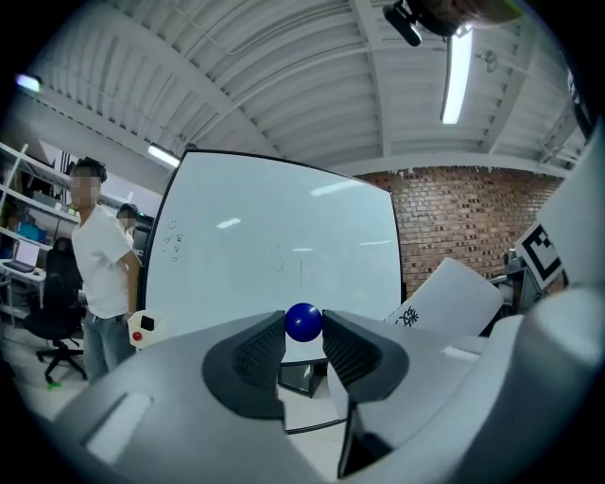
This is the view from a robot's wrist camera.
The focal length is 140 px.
Query: What's the depth to the small blue ball near (303, 321)?
Result: 4.0 inches
Query: How far is the spot at (246, 147) from where the picture was taken?
Result: 70.9 inches
Query: So how far away from us is the spot at (201, 306) in this picture?
Result: 15.7 inches
Query: How far is the spot at (178, 279) from where the picture was taken?
Result: 15.5 inches
Query: How far is the spot at (246, 147) located from the small blue ball near (303, 321)?
Result: 93.6 inches
Query: Does the spot at (400, 156) fall at a range of less than 40 inches from the camera? Return a boolean.
Result: false
Query: Range to the spot at (273, 148)?
Result: 73.6 inches
